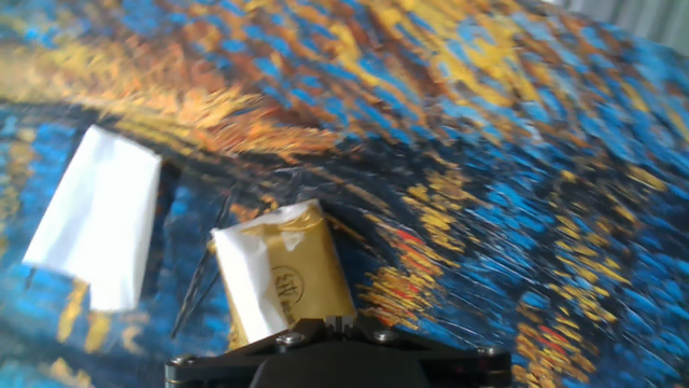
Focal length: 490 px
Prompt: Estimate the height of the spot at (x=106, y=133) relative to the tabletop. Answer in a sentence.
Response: It's 0.000 m up.

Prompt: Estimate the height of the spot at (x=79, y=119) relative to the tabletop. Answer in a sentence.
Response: Its height is 0.000 m.

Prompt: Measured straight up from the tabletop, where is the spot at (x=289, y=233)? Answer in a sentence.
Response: Its height is 0.052 m.

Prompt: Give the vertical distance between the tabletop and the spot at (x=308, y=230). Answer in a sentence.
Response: It's 0.049 m up.

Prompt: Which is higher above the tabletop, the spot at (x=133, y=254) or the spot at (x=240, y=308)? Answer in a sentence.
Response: The spot at (x=240, y=308) is higher.

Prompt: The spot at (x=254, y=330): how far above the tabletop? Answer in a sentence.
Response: Its height is 0.062 m.

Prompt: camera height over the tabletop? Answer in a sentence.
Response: The camera is at 0.413 m.

